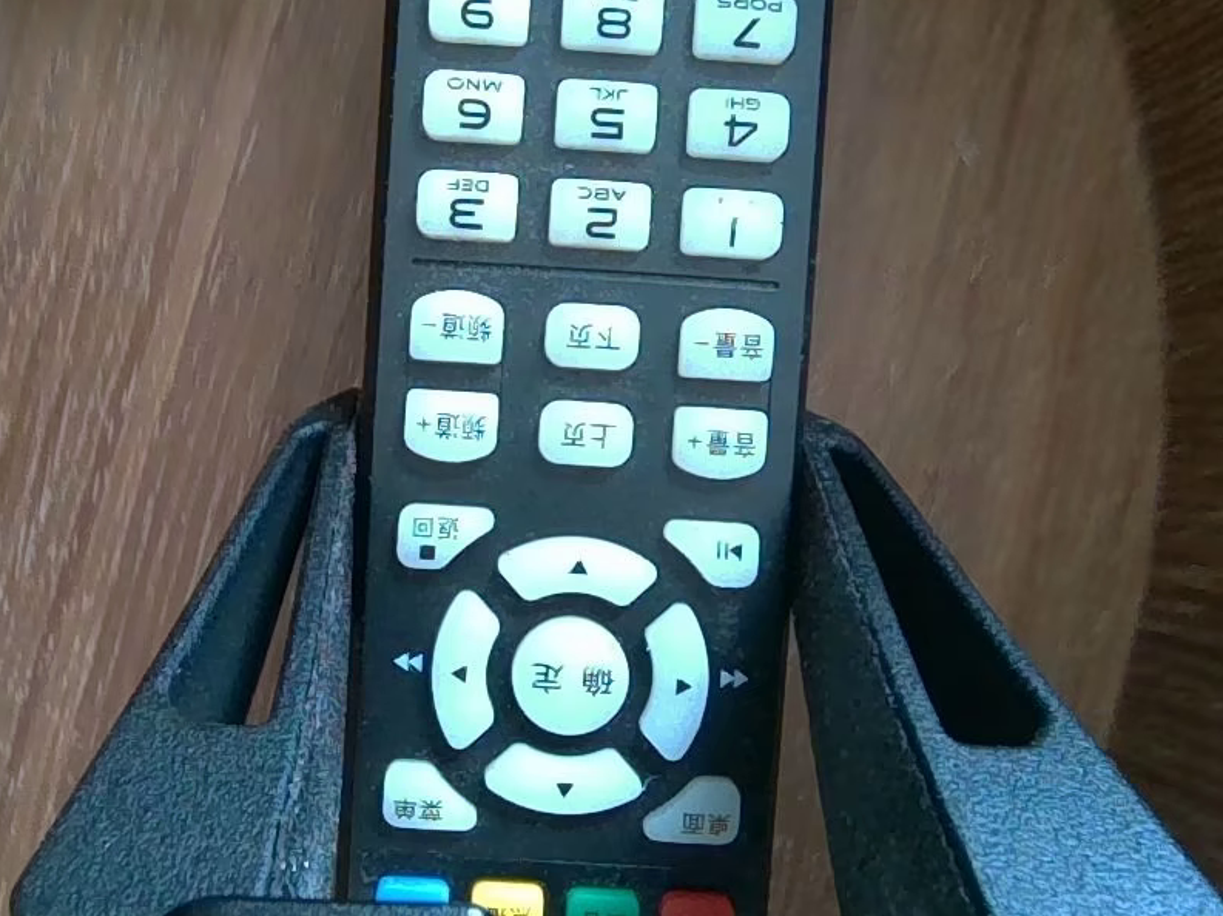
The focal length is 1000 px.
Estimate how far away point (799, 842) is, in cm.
14.5
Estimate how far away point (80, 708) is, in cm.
14.2
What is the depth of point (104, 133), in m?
0.145
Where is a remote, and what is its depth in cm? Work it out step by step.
Position in the image: (602, 121)
Edge pixels: (359, 424), (793, 454)
Apparent span = √((793 - 359)² + (454 - 424)²) = 435 px
Actual span ≈ 4.1 cm
Distance = focal length × actual span / apparent span = 1000 × 4.1 / 435 = 9.4 cm
